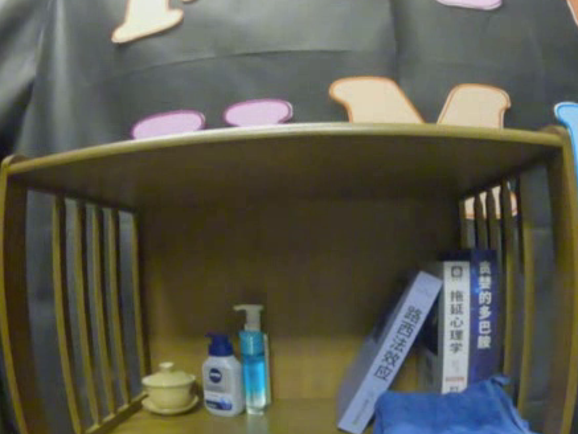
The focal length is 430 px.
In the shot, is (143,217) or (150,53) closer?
(143,217)

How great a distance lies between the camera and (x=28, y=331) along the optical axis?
384 mm

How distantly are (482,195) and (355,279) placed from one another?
253 millimetres

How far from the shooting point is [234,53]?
853mm

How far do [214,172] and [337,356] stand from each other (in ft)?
1.29

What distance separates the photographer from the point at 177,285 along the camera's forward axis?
0.70m

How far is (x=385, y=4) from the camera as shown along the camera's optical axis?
85.6 centimetres

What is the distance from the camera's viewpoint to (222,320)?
687 millimetres

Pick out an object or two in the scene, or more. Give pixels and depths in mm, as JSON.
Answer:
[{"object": "smaller dark-blue bottle", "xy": [224, 376], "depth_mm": 578}, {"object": "wooden cabinet", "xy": [290, 356], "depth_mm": 668}, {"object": "small lidded cup", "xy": [168, 389], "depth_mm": 568}]

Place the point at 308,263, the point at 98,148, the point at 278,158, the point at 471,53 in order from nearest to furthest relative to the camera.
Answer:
the point at 98,148 → the point at 278,158 → the point at 308,263 → the point at 471,53

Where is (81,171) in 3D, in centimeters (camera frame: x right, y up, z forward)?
(-22.1, 6.8, 43.2)

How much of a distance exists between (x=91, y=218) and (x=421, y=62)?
69.7 centimetres

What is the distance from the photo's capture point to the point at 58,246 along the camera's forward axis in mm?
470

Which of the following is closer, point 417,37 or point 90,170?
point 90,170

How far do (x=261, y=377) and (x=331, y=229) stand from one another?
29.0 cm

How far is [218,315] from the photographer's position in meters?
0.69

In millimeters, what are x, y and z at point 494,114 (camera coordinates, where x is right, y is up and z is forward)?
(400, 262, 795)

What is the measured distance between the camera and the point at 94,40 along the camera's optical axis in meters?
0.90
